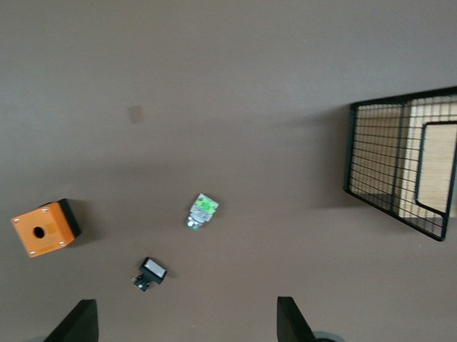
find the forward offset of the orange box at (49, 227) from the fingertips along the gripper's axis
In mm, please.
353
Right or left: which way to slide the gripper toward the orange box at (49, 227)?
left
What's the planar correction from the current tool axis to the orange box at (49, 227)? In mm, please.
262 to the left and 34 down
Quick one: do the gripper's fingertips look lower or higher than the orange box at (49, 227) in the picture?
lower
